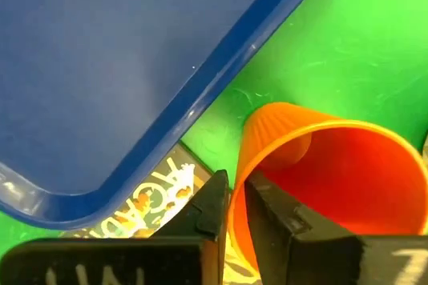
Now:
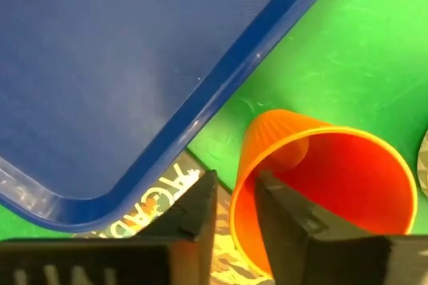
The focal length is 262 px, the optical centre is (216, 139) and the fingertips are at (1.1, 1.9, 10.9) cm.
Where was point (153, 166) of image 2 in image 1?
[145, 159]
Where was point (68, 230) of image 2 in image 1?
[56, 227]
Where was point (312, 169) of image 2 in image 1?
[315, 164]
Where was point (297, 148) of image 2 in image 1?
[300, 143]
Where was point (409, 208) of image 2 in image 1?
[425, 206]
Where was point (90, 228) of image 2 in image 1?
[80, 225]
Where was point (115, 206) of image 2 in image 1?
[106, 203]
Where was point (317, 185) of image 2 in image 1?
[322, 183]
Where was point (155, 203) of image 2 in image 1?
[147, 199]
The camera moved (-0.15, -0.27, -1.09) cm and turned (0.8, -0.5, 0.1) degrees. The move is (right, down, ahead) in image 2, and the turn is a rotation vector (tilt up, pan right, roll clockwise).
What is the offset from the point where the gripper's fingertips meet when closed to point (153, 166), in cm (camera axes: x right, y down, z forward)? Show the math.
Same point in image 1: (145, 159)
Lens distortion: small
With the camera's turn undone = (145, 159) rotated by (-0.8, 0.5, -0.1) degrees = (147, 163)
Parallax in x = 147 - 153 = -6 px, too small to triangulate
Depth ~ 20.4 cm
Right of the camera = (x - centre x) * depth / focal length = (153 - 216) * 20.4 / 262 = -4.9 cm
Down from the camera = (y - centre y) * depth / focal length = (166 - 139) * 20.4 / 262 = 2.1 cm
From the fingertips = (right, down, depth) - fingertips = (-4.9, 2.1, 20.4) - (1.1, 1.9, 10.9) = (-6.0, 0.2, 9.5) cm
Between the fingers? no
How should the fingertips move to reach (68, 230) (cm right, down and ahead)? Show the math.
Same point in image 1: (56, 227)
Lens distortion: small
With the camera's turn undone = (56, 227) rotated by (-0.8, 0.5, -0.1) degrees = (59, 231)
Parallax in x = 59 - 68 = -9 px, too small to triangulate
Depth ~ 22.5 cm
Right of the camera ~ -12.9 cm
Down from the camera ~ 7.9 cm
From the fingertips = (right, down, depth) - fingertips = (-12.9, 7.9, 22.5) - (1.1, 1.9, 10.9) = (-14.0, 6.0, 11.6) cm
Between the fingers? no
